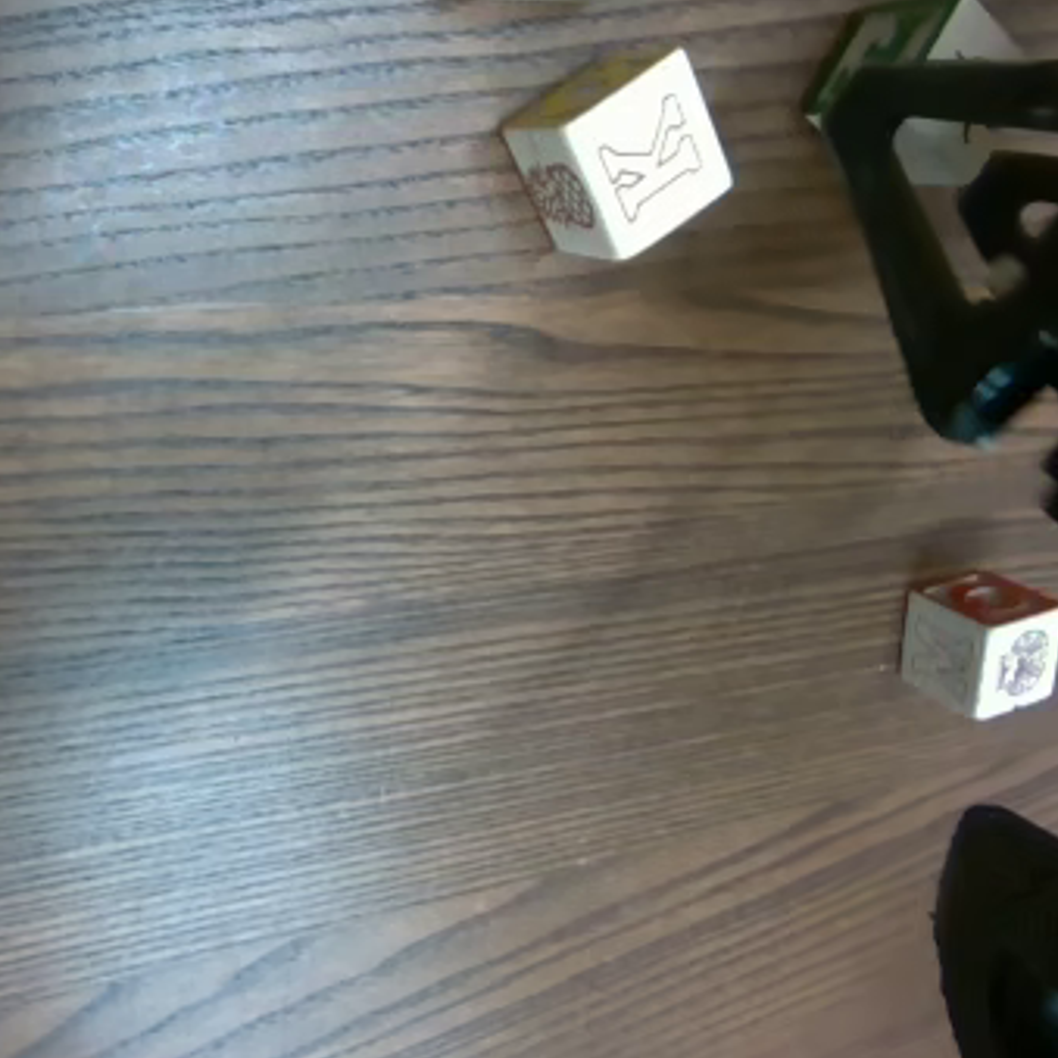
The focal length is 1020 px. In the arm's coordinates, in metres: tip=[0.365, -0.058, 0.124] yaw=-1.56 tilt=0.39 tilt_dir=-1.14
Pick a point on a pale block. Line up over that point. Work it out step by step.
Pale block: pixel (928, 29)
Where the gripper would land: (169, 482)
Error right in the picture ~ 0.162 m
Error up in the picture ~ 0.095 m
Picture right, in the arm's axes = (cos(yaw), sin(yaw)) = (cos(-1.56), sin(-1.56)) = (0.011, -1.000)
Picture up, in the arm's axes = (-sin(yaw), cos(yaw)) = (1.000, 0.011)
Move = error right * picture right + error up * picture up = 0.162 * (0.011, -1.000) + 0.095 * (1.000, 0.011) = (0.097, -0.161) m
New position = tip + move = (0.365, -0.058) + (0.097, -0.161) = (0.462, -0.219) m
Length of the move = sqrt(0.097**2 + (-0.161)**2) = 0.188 m
Lined up to begin with (within 0.02 m)? 0.188 >= 0.02, so no
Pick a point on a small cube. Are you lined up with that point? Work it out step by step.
Small cube: pixel (616, 145)
Where the gripper would land: (169, 482)
Error right in the picture ~ 0.084 m
Error up in the picture ~ 0.069 m
Picture right, in the arm's axes = (cos(yaw), sin(yaw)) = (cos(-1.56), sin(-1.56)) = (0.011, -1.000)
Picture up, in the arm's axes = (-sin(yaw), cos(yaw)) = (1.000, 0.011)
Move = error right * picture right + error up * picture up = 0.084 * (0.011, -1.000) + 0.069 * (1.000, 0.011) = (0.070, -0.083) m
New position = tip + move = (0.365, -0.058) + (0.070, -0.083) = (0.435, -0.141) m
Length of the move = sqrt(0.070**2 + (-0.083)**2) = 0.109 m
Lined up (within 0.02 m)? 0.109 >= 0.02, so no
